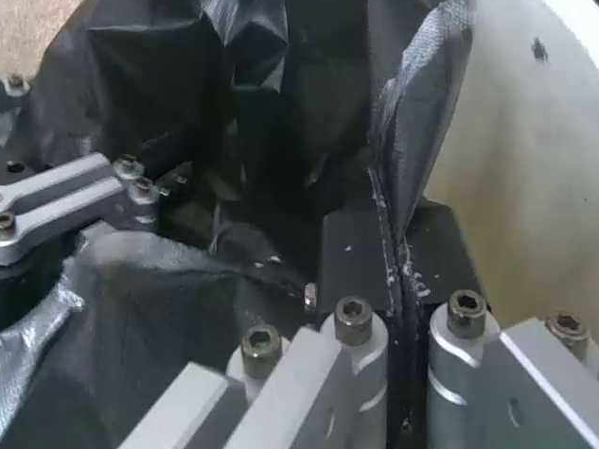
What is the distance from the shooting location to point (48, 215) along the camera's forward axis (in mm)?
162

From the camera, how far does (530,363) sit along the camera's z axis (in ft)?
0.240

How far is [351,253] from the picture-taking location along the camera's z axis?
0.110m

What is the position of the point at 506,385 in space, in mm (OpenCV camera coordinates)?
(37, 22, 79)

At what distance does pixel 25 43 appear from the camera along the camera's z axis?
1.958ft

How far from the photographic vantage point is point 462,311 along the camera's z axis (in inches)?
3.53

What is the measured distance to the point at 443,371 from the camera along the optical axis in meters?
0.091

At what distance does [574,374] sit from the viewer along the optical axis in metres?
0.070

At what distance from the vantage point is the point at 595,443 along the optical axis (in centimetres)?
6.1

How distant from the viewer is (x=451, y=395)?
0.091 m
